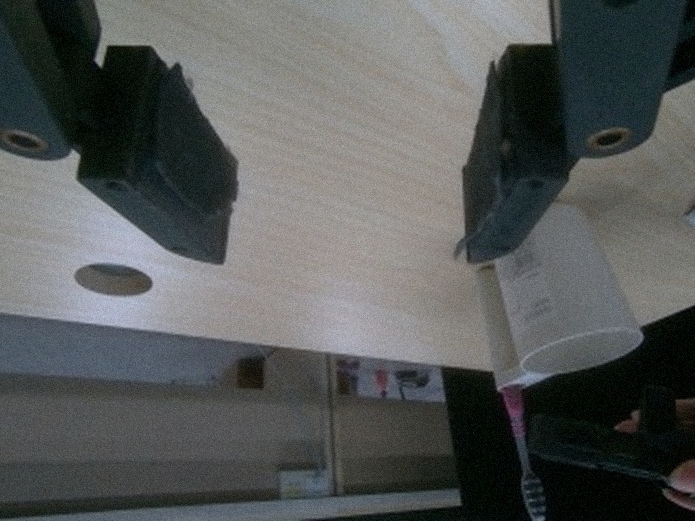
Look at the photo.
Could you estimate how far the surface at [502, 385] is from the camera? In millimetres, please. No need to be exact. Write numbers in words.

Three hundred twenty-nine millimetres

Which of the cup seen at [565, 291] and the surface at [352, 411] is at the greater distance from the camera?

The surface at [352, 411]

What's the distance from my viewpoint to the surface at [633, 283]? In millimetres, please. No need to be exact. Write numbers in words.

Four hundred twenty-seven millimetres

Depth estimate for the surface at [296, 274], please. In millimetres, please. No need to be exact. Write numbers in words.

Three hundred seventy millimetres

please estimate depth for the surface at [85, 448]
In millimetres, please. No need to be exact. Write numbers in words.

One thousand three hundred forty-eight millimetres

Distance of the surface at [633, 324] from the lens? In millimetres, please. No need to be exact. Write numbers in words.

Two hundred sixty-one millimetres

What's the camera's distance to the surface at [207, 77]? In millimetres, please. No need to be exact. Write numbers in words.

Two hundred fifteen millimetres

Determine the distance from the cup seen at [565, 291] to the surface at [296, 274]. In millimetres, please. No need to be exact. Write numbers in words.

One hundred ninety-six millimetres

